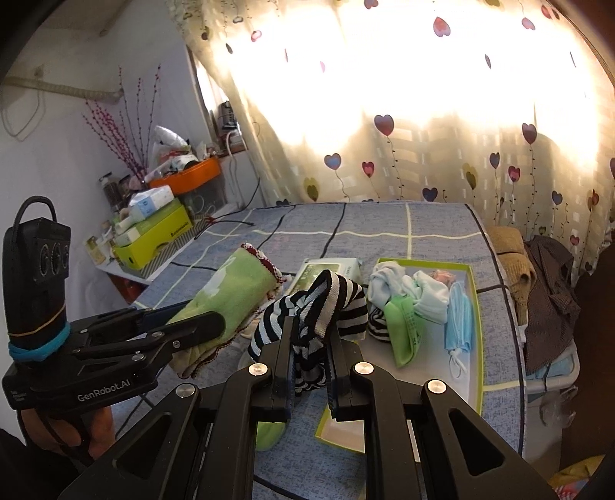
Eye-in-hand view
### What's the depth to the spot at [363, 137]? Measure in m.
~0.591 meters

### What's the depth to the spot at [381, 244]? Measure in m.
~0.448 meters

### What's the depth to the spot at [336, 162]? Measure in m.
~0.594 meters

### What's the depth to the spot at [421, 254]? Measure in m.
~0.393 meters

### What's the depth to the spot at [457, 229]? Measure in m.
~0.427 meters

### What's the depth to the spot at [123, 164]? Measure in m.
~0.902 meters

